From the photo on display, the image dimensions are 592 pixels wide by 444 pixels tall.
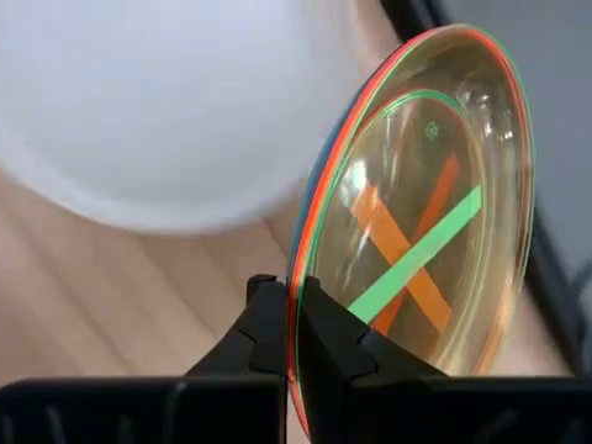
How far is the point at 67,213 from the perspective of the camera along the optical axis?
0.167 meters

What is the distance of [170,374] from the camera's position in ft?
0.607

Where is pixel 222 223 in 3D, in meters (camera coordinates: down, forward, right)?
(0.001, 0.198, -0.037)

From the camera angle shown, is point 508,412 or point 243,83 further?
point 243,83

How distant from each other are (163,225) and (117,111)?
56mm

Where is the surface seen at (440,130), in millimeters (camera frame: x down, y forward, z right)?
(-35, 158, 54)

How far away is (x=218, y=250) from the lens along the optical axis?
19.7 cm

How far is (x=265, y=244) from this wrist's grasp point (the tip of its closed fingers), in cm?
10.0

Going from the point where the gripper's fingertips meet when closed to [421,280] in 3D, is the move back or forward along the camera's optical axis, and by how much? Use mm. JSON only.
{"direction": "forward", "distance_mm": 47}

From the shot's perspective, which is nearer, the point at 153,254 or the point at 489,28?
the point at 153,254

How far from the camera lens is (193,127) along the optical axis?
19.2 cm

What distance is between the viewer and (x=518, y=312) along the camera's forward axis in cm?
28.3

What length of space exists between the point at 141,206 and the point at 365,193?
10.5cm

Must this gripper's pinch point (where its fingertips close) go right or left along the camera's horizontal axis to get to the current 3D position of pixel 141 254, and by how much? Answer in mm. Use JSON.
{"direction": "left", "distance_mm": 71}

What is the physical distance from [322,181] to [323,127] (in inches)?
4.98

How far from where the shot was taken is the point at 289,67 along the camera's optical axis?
0.215 meters

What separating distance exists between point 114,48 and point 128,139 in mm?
42

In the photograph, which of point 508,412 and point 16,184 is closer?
point 508,412

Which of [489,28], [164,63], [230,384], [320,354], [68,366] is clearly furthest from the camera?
[489,28]

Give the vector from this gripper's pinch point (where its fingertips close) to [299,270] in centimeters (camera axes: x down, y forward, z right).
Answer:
(-0.7, -1.2, 0.1)

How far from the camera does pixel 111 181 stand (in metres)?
0.176

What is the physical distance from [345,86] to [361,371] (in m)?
0.196

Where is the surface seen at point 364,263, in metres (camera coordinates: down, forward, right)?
(0.014, 0.139, 0.023)

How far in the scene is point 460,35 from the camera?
0.455 ft

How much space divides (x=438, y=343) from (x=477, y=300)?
0.030 m

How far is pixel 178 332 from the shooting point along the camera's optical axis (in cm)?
18.7

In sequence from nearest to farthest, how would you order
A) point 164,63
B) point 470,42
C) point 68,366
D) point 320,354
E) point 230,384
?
point 230,384
point 320,354
point 470,42
point 68,366
point 164,63
